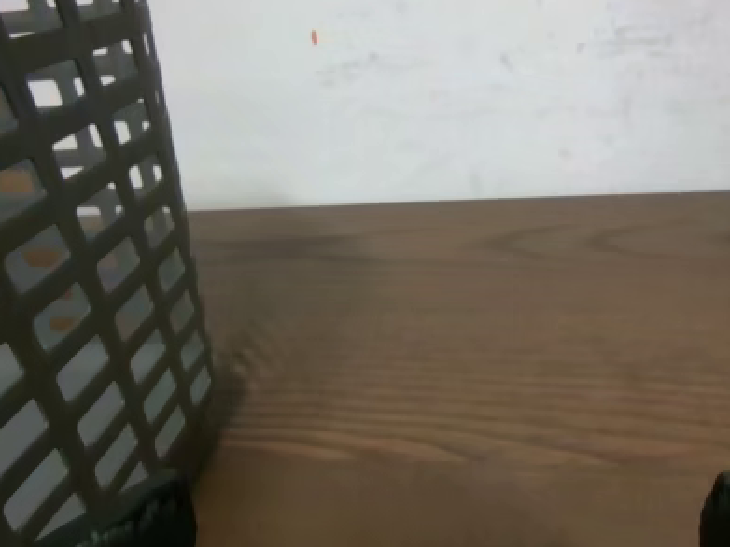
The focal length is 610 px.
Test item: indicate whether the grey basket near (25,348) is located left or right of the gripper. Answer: Left
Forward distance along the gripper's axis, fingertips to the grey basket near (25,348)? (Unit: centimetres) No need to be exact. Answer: 9 centimetres
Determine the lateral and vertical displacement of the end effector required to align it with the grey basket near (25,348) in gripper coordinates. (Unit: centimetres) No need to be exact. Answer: 13 centimetres to the left, 3 centimetres down
